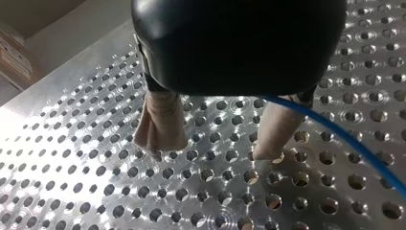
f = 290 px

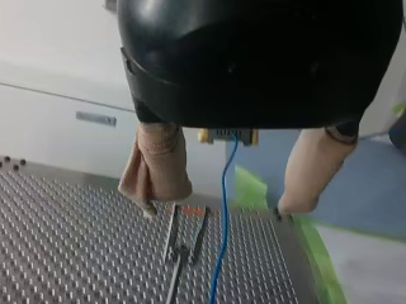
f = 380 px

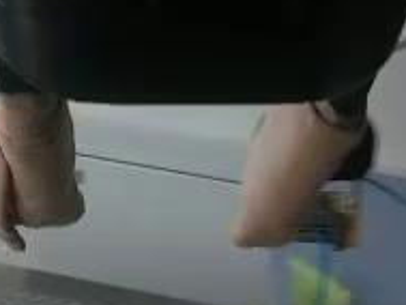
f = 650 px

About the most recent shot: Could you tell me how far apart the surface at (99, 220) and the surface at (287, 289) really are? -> approximately 18.3 inches
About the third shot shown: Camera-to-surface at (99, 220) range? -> approximately 47.7 inches
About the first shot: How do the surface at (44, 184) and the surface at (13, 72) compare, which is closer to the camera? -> the surface at (44, 184)
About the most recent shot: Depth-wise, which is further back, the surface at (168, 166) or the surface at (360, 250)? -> the surface at (168, 166)
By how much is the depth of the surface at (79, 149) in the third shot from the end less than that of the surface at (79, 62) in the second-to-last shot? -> 44.0 inches
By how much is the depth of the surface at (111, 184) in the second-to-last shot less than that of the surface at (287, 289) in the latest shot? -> 5.2 inches
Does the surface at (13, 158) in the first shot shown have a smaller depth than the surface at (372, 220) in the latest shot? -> yes
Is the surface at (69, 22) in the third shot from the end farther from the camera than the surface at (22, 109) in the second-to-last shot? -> yes
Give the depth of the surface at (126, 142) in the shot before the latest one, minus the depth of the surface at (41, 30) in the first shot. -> -36.0 inches
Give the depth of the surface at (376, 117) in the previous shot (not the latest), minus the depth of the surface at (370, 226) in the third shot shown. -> 11.8 inches
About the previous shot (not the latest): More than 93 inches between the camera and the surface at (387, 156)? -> no
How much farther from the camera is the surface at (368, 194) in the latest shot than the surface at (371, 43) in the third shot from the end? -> 40.3 inches
